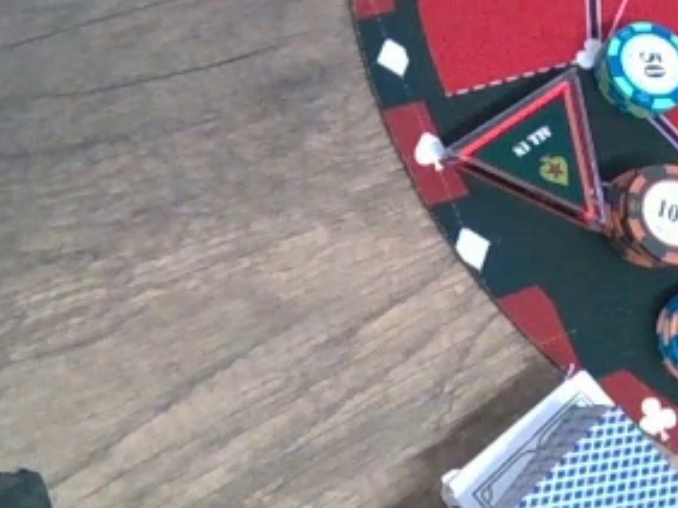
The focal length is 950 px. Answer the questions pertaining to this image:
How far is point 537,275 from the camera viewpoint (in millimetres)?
357

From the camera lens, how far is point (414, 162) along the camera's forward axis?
1.197 ft

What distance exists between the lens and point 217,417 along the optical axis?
1.091 ft

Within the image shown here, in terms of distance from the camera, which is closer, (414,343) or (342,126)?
(414,343)

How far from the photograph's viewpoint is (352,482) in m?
0.331

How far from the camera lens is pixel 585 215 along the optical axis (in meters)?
0.362

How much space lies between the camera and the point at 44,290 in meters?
0.339

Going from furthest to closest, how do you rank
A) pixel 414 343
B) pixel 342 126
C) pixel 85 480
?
pixel 342 126 → pixel 414 343 → pixel 85 480

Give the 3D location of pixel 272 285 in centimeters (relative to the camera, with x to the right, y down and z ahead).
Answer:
(-2.3, 1.1, 34.8)

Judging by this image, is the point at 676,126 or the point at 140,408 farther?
the point at 676,126

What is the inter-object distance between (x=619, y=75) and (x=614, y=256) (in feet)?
0.247

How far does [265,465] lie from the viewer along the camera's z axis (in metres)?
0.329

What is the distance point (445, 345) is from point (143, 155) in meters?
0.131

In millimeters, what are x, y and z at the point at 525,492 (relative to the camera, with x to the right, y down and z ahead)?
(59, 75, 296)

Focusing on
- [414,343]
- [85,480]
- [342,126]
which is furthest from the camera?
[342,126]

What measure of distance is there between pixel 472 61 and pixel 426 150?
0.046 metres

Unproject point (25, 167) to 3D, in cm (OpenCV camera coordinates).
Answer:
(-10.9, -3.1, 35.1)

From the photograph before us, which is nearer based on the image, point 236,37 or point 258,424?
point 258,424

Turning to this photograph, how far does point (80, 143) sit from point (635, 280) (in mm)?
215

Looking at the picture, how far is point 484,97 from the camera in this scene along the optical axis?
1.235 feet

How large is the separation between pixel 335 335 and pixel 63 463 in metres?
0.096

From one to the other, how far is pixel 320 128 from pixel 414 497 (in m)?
0.141

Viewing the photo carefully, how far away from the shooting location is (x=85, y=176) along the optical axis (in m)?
0.352
